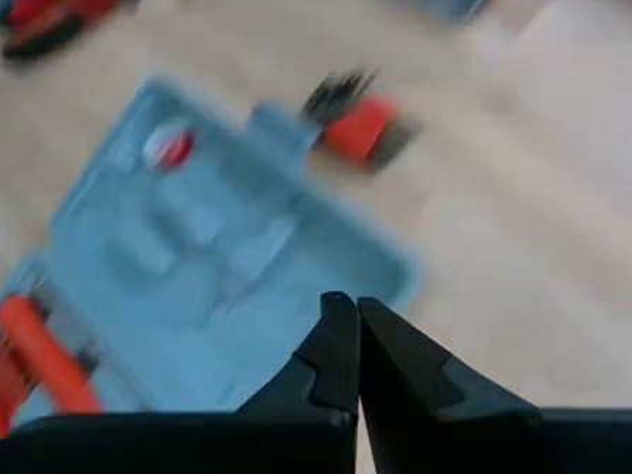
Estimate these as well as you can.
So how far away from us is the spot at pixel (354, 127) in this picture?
25.2 centimeters
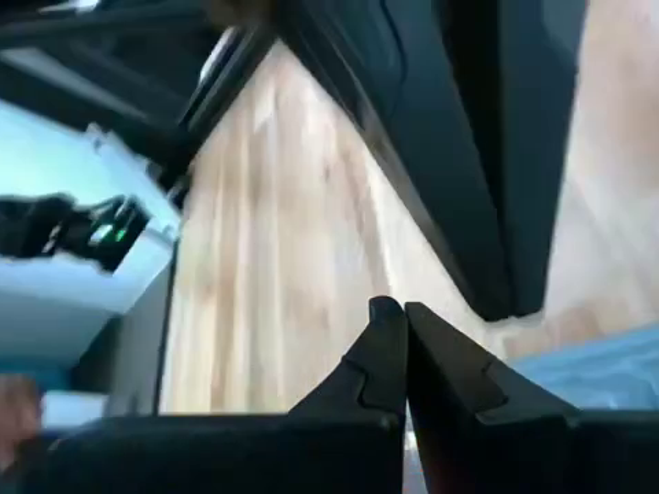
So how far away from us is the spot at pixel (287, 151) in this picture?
29.5 centimeters
